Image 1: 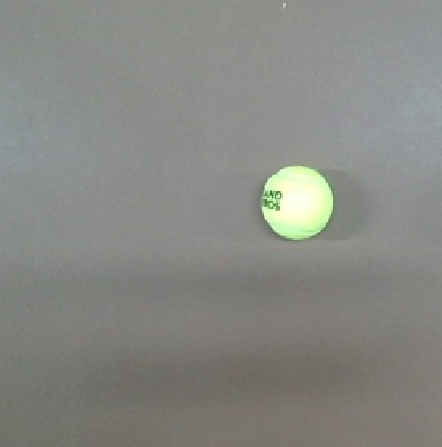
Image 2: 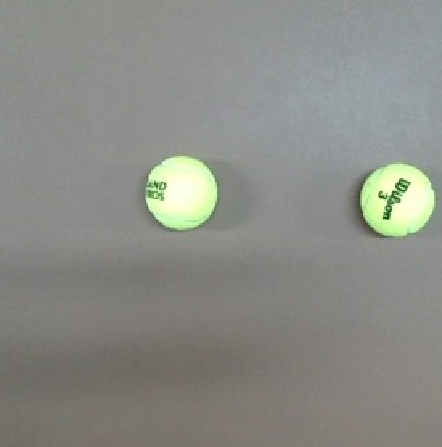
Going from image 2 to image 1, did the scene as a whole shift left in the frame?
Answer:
no
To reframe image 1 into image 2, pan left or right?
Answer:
right
